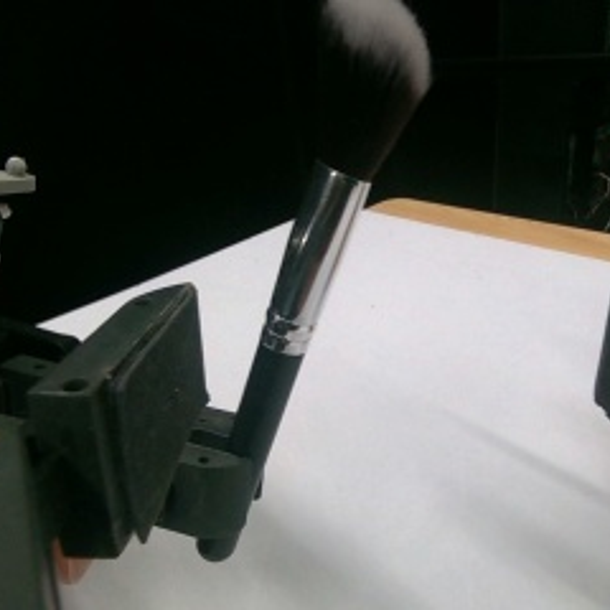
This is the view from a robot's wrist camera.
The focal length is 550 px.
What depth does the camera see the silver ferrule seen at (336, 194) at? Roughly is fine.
12 centimetres
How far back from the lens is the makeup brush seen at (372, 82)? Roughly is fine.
11 centimetres
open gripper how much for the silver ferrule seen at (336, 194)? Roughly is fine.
1 centimetre
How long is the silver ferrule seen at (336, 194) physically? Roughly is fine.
5 centimetres
